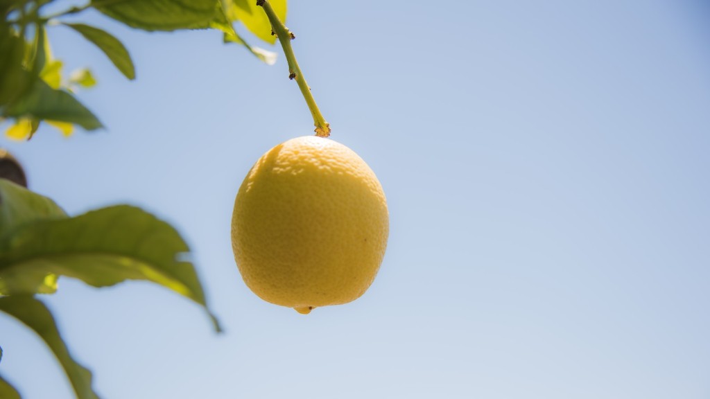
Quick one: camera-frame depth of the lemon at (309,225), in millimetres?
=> From the lens, the lemon at (309,225) is about 333 millimetres away.
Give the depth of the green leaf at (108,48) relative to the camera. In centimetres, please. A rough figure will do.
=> From the lens, the green leaf at (108,48) is about 31 centimetres away.
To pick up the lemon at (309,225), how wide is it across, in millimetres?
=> The physical width of the lemon at (309,225) comes out to 74 millimetres.
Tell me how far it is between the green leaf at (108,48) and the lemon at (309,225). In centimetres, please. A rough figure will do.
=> The distance separating the green leaf at (108,48) and the lemon at (309,225) is roughly 12 centimetres.
